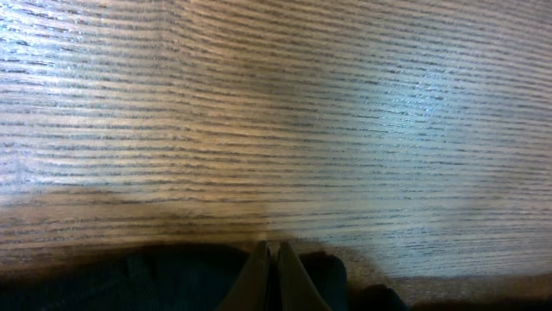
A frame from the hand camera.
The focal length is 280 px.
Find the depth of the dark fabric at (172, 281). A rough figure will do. 0.09 m
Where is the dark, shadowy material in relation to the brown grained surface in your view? It is along the bottom edge of the view, next to the brown grained surface.
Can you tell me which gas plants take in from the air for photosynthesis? Carbon dioxide
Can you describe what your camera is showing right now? A brown, wood-grained surface with soft reflections fills most of the view, with dark shapes along the bottom edge.
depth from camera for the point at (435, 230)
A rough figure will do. 0.13 m
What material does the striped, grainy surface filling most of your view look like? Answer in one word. Wood
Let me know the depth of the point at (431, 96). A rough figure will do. 0.11 m
